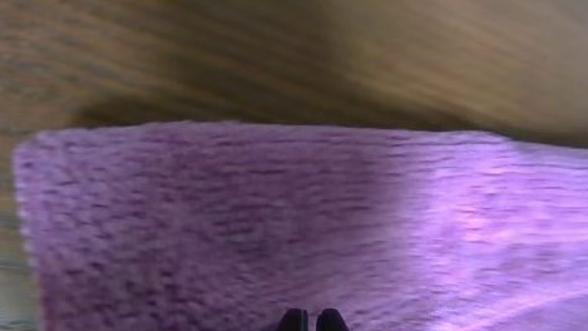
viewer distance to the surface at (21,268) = 10.5 cm.
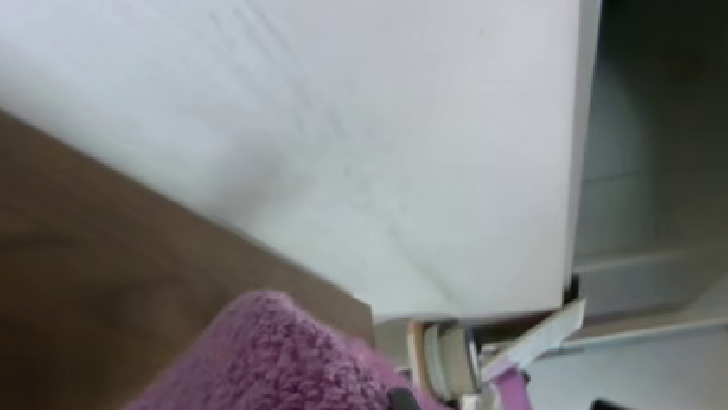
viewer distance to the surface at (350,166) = 54.8 cm.
